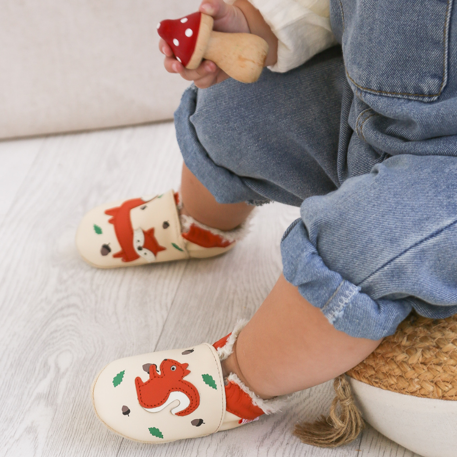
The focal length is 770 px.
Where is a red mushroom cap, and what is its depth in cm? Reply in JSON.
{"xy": [181, 35], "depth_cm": 45.8}
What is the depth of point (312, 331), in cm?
47.0
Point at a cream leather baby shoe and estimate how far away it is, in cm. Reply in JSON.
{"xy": [175, 394], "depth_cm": 52.1}
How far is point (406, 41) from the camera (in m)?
0.46
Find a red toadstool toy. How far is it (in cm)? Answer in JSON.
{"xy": [215, 46], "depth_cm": 47.1}
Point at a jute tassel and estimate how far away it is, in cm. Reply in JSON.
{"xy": [335, 421], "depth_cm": 50.6}
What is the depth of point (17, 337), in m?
0.62
